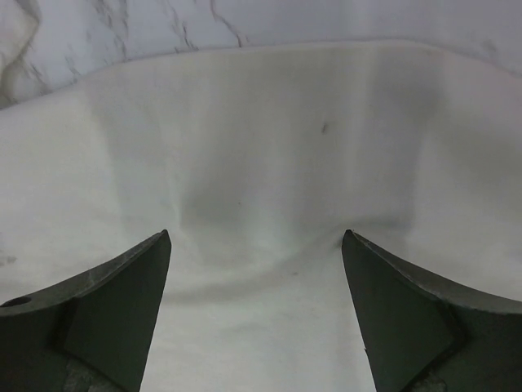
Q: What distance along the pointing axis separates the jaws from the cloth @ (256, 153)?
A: Roughly 1.0 inches.
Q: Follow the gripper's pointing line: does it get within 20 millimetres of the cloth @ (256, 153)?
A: No.
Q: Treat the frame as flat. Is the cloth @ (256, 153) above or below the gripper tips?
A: Above.
